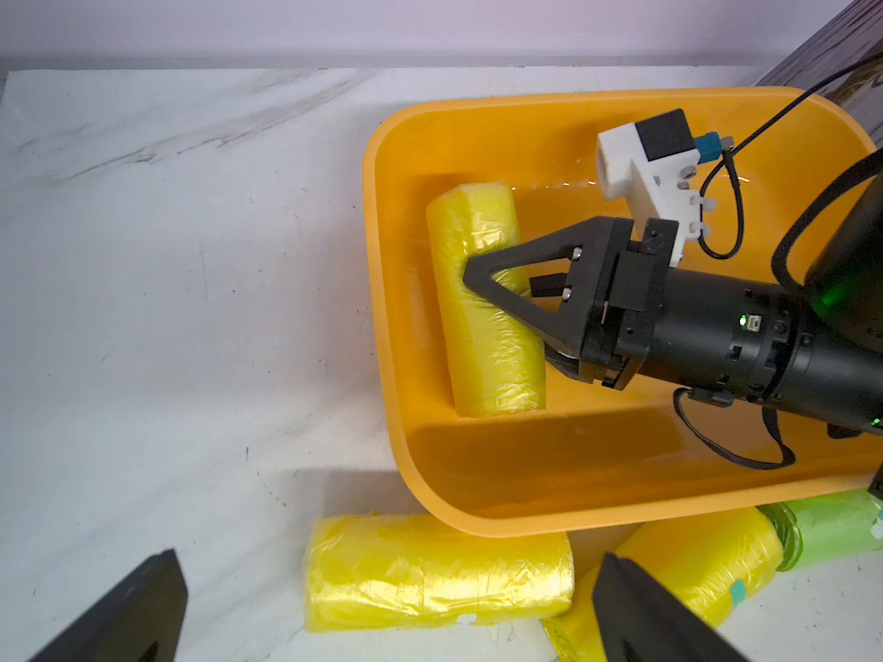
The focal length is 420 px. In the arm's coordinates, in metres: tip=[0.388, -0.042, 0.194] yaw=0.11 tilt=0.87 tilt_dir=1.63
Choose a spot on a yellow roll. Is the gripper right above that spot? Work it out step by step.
Yellow roll: at (396, 572)
Where the gripper would land: (394, 555)
Error right in the image ~ 0.002 m
Error up in the image ~ -0.007 m
Image right, in the arm's axes = (cos(yaw), sin(yaw)) = (cos(0.11), sin(0.11)) = (0.994, 0.110)
Image up, in the arm's axes = (-sin(yaw), cos(yaw)) = (-0.110, 0.994)
Move = error right * image right + error up * image up = 0.002 * (0.994, 0.110) + (-0.007) * (-0.110, 0.994) = (0.003, -0.007) m
New position = tip + move = (0.388, -0.042) + (0.003, -0.007) = (0.391, -0.049) m
Length of the move = sqrt(0.003**2 + (-0.007)**2) = 0.008 m
Lined up (within 0.02 m)? 0.008 < 0.02, so yes
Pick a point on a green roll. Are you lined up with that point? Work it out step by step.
Green roll: at (840, 525)
Where the gripper would land: (394, 555)
Error right in the image ~ 0.241 m
Error up in the image ~ 0.013 m
Image right, in the arm's axes = (cos(yaw), sin(yaw)) = (cos(0.11), sin(0.11)) = (0.994, 0.110)
Image up, in the arm's axes = (-sin(yaw), cos(yaw)) = (-0.110, 0.994)
Move = error right * image right + error up * image up = 0.241 * (0.994, 0.110) + 0.013 * (-0.110, 0.994) = (0.238, 0.039) m
New position = tip + move = (0.388, -0.042) + (0.238, 0.039) = (0.626, -0.003) m
Length of the move = sqrt(0.238**2 + 0.039**2) = 0.241 m
Lined up (within 0.02 m)? 0.241 >= 0.02, so no
